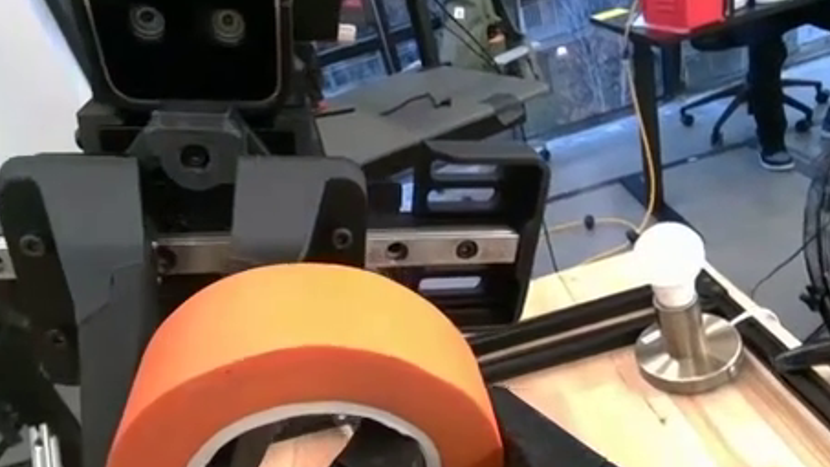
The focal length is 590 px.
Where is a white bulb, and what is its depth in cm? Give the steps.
Pixel: (669, 246)
Edges: (669, 224), (669, 306)
Apparent size = 306 - 224 = 82 px
True size: about 7.7 cm
Distance = focal length * true size / apparent size = 590 * 7.7 / 82 = 55.4 cm
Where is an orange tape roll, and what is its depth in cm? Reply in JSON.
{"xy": [306, 337], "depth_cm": 7.7}
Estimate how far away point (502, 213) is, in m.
0.166
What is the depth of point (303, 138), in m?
0.160
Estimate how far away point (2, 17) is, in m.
2.958
